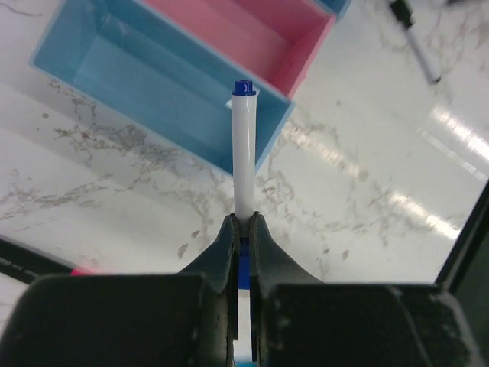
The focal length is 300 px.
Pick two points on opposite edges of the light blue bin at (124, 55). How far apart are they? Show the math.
Actual span ≈ 16.6 cm
Edges: (56, 17), (276, 138)
Span in the image = √((276 - 56)² + (138 - 17)²) = 251 px
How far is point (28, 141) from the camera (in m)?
0.254
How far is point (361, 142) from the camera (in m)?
0.335
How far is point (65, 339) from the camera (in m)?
0.031
